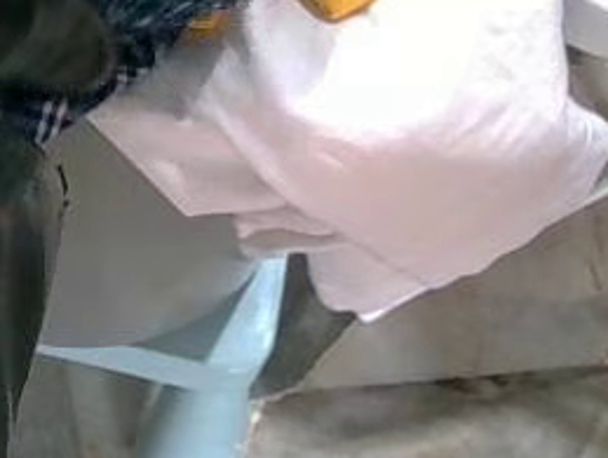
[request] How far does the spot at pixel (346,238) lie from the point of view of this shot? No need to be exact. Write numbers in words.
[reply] Thirty centimetres.
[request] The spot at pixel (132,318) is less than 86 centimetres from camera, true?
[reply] Yes.
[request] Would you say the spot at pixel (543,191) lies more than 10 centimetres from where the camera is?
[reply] Yes.
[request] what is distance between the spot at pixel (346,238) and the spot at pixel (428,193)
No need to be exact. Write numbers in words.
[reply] Three centimetres.
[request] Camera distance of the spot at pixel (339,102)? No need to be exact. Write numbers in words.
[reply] Twenty-six centimetres.
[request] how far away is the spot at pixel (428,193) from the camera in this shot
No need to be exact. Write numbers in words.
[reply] Twenty-nine centimetres.
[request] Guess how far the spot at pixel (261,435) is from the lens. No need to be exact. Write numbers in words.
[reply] Eighty-four centimetres.
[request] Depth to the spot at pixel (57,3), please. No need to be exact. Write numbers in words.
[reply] Nineteen centimetres.
